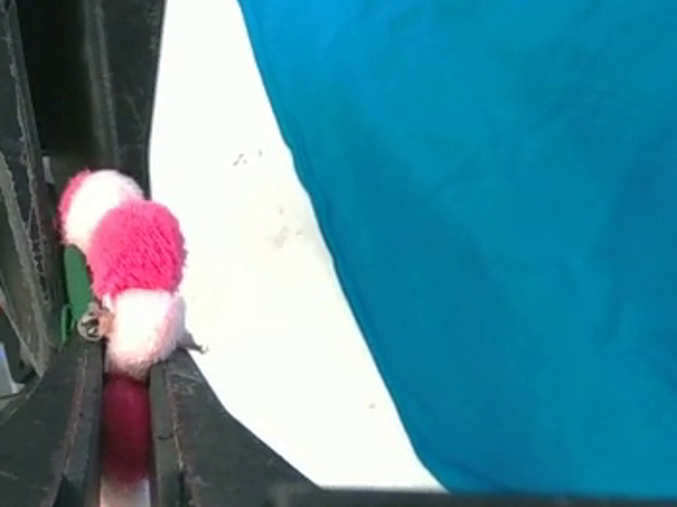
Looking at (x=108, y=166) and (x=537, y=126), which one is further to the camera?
(x=537, y=126)

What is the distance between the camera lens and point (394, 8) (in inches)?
17.50

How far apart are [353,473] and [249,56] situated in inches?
9.88

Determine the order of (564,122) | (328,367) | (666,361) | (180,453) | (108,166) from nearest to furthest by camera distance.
1. (180,453)
2. (108,166)
3. (666,361)
4. (564,122)
5. (328,367)

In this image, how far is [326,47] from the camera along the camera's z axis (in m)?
0.465

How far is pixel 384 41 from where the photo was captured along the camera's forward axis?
1.452 feet

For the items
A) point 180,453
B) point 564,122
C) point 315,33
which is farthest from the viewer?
point 315,33

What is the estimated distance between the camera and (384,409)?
39.1 centimetres

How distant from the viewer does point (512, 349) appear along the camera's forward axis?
14.31 inches

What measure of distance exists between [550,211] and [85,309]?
0.260 metres

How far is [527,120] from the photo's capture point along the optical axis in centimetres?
38.7

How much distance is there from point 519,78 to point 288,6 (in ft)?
0.513

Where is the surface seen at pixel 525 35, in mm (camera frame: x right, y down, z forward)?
(80, -96, 398)

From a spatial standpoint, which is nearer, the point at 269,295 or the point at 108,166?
the point at 108,166

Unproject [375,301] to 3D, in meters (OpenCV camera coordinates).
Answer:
(0.015, 0.023, 0.406)

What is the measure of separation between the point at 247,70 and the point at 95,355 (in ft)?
1.294

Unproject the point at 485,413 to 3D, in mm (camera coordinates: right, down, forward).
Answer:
(57, 65, 363)

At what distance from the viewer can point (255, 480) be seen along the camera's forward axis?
0.274ft

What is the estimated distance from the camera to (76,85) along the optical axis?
0.571ft

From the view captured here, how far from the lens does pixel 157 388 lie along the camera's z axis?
11.6cm

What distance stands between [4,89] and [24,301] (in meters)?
0.045

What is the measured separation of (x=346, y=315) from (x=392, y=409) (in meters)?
0.053

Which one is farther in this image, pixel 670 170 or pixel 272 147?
pixel 272 147
